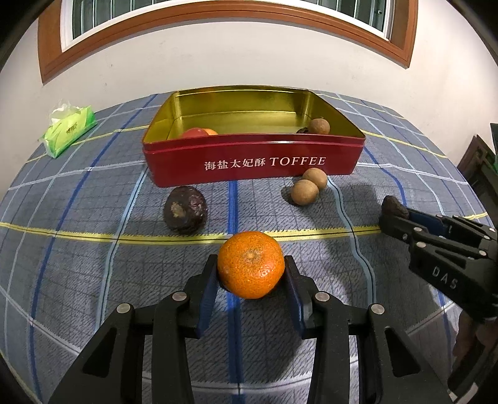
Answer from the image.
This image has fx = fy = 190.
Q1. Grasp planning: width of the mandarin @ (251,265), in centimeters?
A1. I'd estimate 3.8 centimeters.

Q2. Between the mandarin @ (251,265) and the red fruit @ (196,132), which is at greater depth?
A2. That would be the red fruit.

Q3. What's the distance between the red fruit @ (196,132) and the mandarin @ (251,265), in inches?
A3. About 5.1 inches, straight-line.

